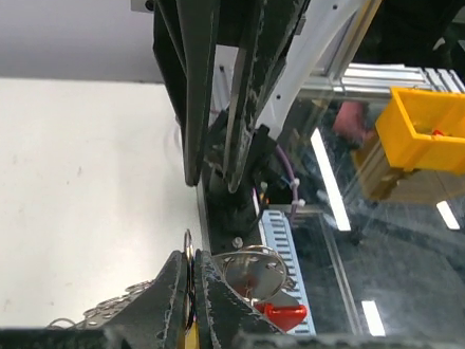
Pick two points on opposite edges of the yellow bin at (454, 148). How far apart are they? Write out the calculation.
Physical size ≈ 13.1 cm
Edge pixels: (434, 169), (439, 92)
Apparent size = √((439 - 434)² + (169 - 92)²) = 77 px
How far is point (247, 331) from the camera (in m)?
0.079
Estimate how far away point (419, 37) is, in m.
1.847
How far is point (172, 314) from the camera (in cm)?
8.8
